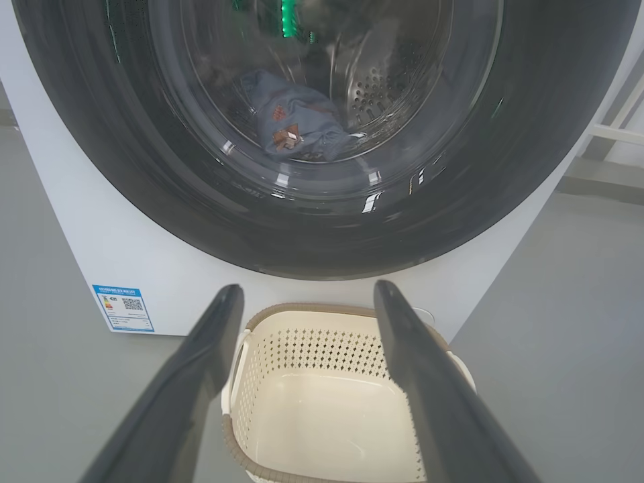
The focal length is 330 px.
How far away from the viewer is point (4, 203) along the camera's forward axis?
0.64m

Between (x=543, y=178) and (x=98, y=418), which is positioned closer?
(x=543, y=178)

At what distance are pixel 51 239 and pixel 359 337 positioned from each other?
62.4 centimetres

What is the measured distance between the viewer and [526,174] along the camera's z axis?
0.31 metres

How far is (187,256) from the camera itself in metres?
0.41

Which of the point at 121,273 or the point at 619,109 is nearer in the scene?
the point at 121,273

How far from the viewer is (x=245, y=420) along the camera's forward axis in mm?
411

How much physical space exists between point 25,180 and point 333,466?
0.84m

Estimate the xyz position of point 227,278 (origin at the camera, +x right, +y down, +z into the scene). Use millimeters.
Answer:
(-126, 49, 439)

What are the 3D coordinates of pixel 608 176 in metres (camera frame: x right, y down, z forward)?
(1.078, -0.243, 1.194)

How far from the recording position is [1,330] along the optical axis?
49.6cm

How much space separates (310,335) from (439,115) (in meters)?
0.34

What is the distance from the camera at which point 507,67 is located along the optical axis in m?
0.27

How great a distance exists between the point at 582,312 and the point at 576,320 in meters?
0.04

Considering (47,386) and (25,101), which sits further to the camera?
(47,386)

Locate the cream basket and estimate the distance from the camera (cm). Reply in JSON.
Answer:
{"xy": [265, 335], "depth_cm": 45.8}

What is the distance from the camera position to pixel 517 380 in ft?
1.83

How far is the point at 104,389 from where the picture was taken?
0.46 meters
